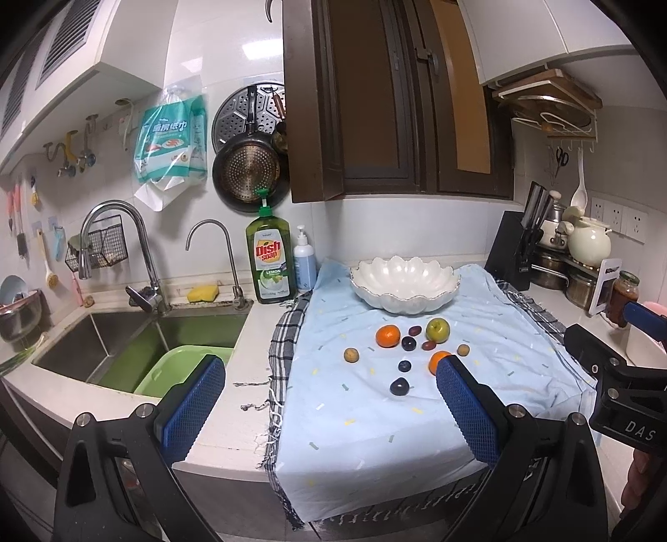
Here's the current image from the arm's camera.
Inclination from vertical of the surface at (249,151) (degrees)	1
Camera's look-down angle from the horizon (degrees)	20
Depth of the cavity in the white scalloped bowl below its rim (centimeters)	6.0
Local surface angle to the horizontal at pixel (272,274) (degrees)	89
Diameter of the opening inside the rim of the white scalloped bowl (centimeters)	26.6
